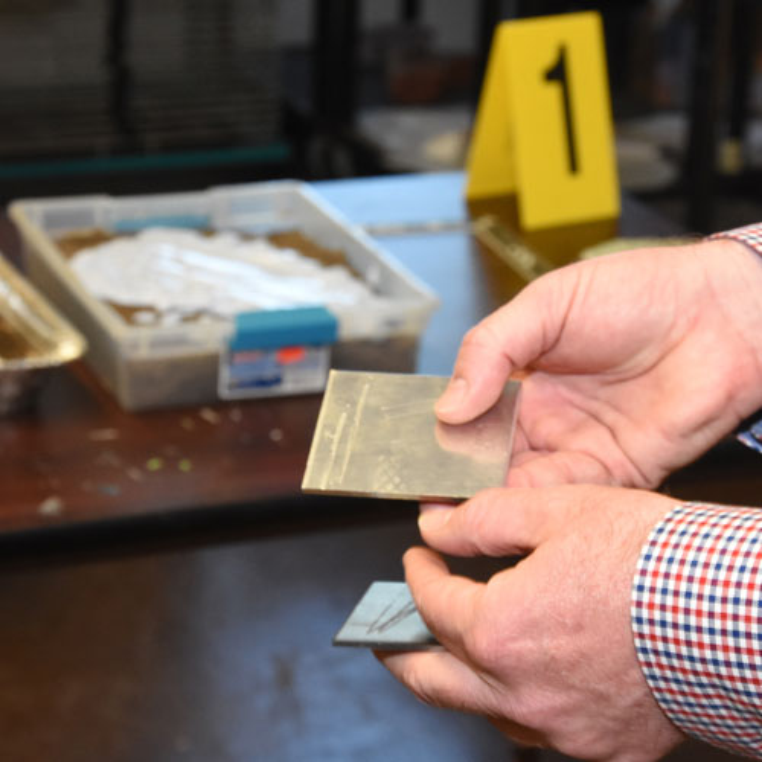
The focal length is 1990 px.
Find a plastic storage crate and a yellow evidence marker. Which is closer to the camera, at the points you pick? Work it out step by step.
Plastic storage crate: pixel (201, 343), depth ~ 140.6 cm
Yellow evidence marker: pixel (546, 122), depth ~ 175.1 cm
Compare the depths: 140.6 < 175.1
Closer: plastic storage crate
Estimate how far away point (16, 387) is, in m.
1.381
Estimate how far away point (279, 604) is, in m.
1.280
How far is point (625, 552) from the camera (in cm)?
104.8
